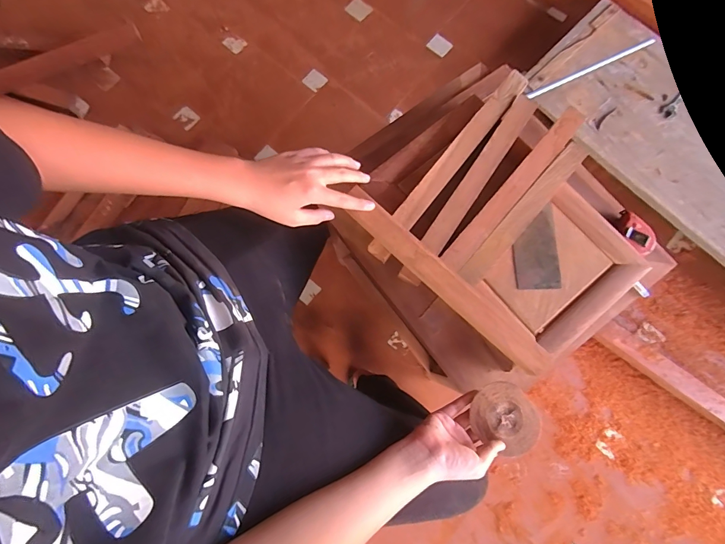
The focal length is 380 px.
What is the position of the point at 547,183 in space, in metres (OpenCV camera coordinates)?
(0.265, -0.127, 0.540)

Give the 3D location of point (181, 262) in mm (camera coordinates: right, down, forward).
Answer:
(-188, -10, 394)

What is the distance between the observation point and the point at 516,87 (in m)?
0.58

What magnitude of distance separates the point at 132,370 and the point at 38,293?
0.08 m

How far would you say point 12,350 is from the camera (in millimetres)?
209

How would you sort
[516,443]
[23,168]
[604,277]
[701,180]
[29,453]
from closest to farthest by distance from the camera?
[29,453], [23,168], [516,443], [604,277], [701,180]

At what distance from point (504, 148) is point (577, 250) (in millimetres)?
187

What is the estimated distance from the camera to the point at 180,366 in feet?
0.98

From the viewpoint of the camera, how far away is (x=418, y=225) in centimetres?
53.8

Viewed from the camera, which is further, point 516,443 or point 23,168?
point 516,443

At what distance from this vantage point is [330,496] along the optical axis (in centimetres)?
39.8

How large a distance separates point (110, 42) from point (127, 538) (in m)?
1.45

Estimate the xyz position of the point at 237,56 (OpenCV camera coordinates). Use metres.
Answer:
(-0.424, -0.729, 1.275)

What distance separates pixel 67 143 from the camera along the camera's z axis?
340 millimetres

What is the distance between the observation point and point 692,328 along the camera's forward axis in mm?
1081

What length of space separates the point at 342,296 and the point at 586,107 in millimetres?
896

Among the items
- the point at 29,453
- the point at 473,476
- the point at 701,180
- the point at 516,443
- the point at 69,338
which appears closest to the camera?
the point at 29,453

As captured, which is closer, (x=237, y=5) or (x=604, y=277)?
(x=604, y=277)

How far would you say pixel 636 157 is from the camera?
1.06 meters

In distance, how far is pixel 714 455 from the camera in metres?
1.01

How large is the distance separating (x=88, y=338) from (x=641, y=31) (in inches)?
63.15

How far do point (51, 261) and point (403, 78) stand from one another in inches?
48.90
